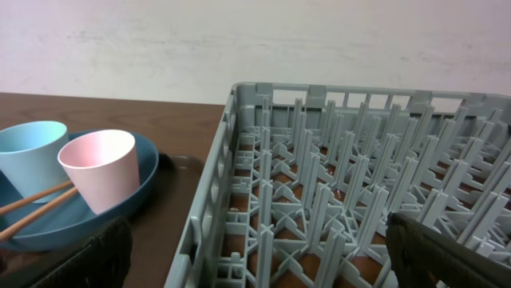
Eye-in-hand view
forward reach from the jaw tips to the pink cup at (110, 175) (centimetres) = 15
the pink cup at (110, 175) L-R distance from jaws (centimetres; use signs: + is right) = -15
